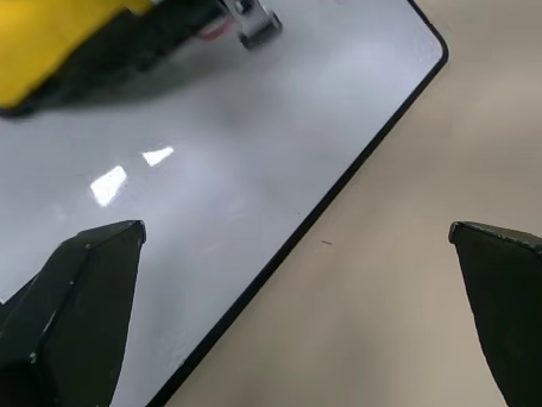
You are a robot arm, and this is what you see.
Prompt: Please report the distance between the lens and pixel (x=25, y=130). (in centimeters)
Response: 15.6 centimetres

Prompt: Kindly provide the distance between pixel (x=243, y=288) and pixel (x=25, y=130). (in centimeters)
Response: 9.3 centimetres

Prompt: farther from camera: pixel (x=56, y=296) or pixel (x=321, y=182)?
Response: pixel (x=321, y=182)

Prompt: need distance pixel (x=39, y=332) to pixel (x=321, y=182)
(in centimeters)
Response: 15.4 centimetres

